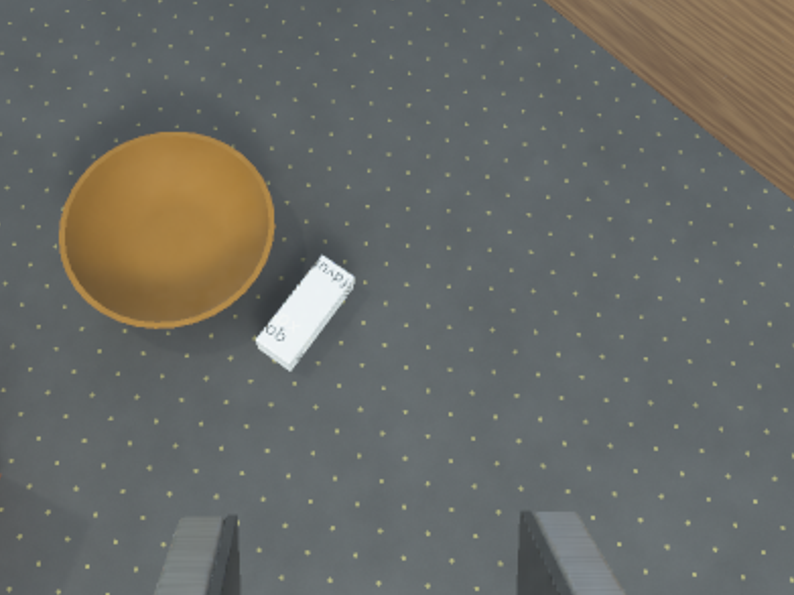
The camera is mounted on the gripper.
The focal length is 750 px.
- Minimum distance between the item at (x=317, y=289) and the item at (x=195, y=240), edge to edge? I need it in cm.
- Roughly 2.0cm
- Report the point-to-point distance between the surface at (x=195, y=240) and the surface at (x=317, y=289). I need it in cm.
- Roughly 7.7cm
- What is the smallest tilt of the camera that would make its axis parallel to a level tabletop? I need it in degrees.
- Roughly 71 degrees
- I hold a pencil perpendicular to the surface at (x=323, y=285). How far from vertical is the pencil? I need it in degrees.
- Roughly 0 degrees
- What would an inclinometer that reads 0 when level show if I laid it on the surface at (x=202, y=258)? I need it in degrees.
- Roughly 0 degrees
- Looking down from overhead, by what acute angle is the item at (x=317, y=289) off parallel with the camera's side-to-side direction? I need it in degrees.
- Roughly 56 degrees
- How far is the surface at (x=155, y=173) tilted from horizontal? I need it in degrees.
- Roughly 45 degrees
